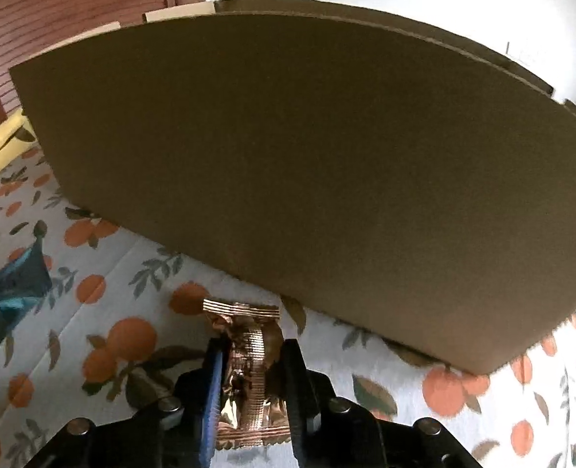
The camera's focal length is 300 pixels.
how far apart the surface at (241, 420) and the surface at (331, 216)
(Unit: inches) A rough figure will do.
about 3 in
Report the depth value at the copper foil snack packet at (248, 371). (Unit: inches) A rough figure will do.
about 4 in
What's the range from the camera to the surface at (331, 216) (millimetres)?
about 94 mm
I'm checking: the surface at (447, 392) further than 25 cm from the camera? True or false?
false
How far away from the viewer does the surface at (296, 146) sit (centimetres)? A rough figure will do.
about 8 cm
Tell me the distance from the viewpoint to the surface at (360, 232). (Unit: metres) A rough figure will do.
about 0.09 m
